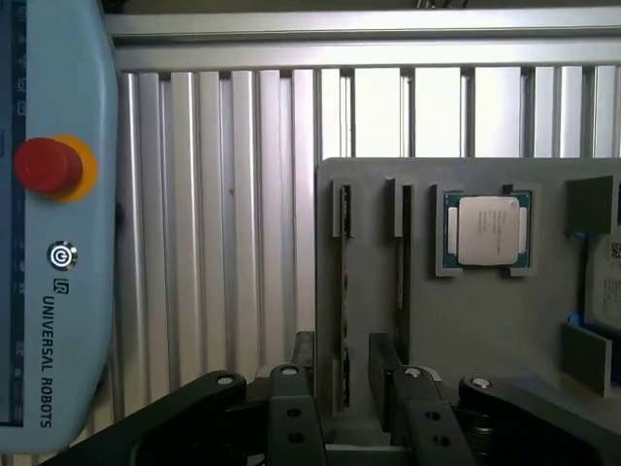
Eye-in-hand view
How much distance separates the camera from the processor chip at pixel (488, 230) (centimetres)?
23.2 centimetres
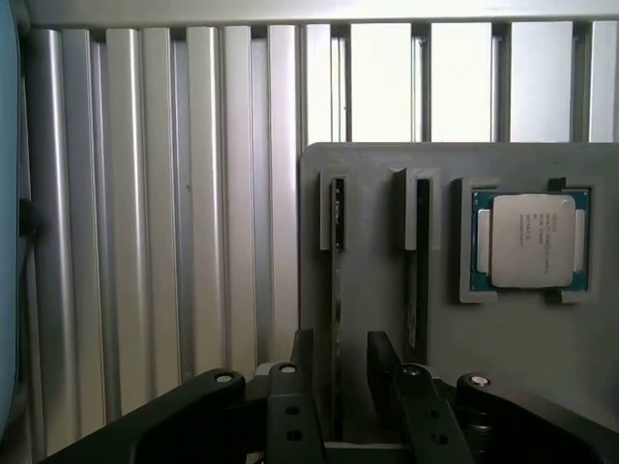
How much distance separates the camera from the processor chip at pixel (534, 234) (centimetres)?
16.9 centimetres
